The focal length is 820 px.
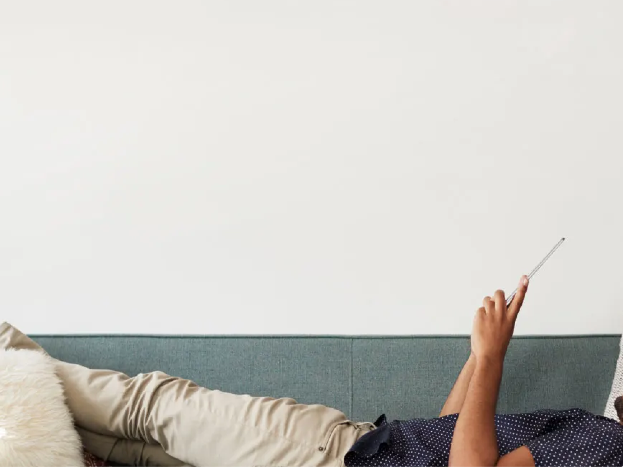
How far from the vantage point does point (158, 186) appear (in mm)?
2613

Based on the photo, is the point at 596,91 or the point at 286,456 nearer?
the point at 286,456

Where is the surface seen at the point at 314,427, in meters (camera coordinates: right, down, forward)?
(0.01, 0.47, 1.98)

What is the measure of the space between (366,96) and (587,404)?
1138 millimetres

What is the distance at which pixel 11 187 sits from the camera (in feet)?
8.69

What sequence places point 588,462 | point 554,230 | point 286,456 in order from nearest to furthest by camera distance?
point 588,462 < point 286,456 < point 554,230

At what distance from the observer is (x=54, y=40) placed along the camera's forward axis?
8.68 feet

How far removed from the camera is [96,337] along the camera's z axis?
233 cm

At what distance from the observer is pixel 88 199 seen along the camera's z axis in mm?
2632

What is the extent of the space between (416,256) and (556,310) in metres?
0.47

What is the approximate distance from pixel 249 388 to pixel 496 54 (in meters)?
1.28

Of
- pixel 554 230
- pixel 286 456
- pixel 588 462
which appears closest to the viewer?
pixel 588 462

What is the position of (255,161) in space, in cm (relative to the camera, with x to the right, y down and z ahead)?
(-17, -23, 260)

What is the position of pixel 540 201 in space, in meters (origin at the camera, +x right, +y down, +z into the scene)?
(0.72, -0.10, 2.54)

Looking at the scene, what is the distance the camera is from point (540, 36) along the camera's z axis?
2.56m

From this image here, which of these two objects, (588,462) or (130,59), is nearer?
(588,462)

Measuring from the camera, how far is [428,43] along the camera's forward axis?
8.45 feet

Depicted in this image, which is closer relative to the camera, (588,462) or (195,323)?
(588,462)

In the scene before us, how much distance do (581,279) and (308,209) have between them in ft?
2.88

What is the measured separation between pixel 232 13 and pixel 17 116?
0.75 m

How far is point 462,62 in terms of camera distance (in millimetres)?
2565

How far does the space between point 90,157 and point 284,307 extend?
30.3 inches

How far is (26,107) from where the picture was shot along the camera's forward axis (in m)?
2.65
